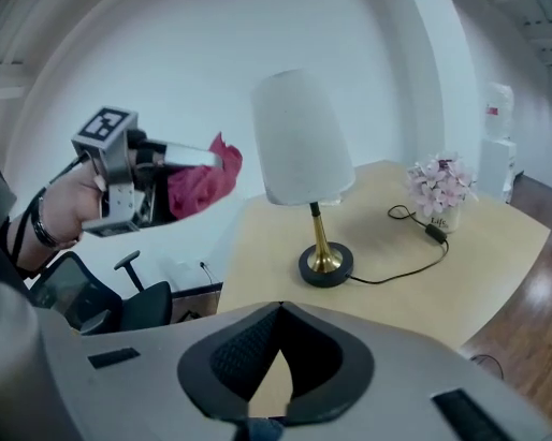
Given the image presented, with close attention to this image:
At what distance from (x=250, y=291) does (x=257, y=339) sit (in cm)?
32.5

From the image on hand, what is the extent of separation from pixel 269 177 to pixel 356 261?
0.29m

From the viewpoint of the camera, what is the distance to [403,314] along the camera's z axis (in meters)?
0.21

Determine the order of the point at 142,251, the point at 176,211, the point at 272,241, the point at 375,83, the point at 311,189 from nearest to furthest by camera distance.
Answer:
the point at 176,211, the point at 311,189, the point at 272,241, the point at 375,83, the point at 142,251

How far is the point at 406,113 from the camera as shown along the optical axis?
2.656 ft

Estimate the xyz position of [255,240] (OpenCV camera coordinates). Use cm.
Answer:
(-7.6, 7.3, 57.5)

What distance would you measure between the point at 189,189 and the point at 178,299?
1.81m

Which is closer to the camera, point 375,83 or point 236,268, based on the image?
point 236,268

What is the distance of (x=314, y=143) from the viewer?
196 millimetres

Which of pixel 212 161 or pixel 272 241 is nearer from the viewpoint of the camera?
pixel 212 161

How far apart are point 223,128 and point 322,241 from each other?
86.9 cm

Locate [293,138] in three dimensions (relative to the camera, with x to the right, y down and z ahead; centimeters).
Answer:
(2.2, -10.7, 19.8)

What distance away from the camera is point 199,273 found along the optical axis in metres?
1.33

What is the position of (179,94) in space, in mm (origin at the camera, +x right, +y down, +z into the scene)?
(-563, -726, 725)

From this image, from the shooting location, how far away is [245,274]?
439 mm

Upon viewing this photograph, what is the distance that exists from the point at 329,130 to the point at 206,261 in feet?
4.37

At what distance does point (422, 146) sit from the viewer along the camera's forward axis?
858 millimetres

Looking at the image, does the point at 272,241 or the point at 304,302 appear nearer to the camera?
the point at 304,302

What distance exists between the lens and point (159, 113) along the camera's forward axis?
0.76 m

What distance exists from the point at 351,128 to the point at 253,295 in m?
1.06

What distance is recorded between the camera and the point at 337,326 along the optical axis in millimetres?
69

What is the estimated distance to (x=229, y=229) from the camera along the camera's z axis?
1143mm

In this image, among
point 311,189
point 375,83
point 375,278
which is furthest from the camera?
point 375,83
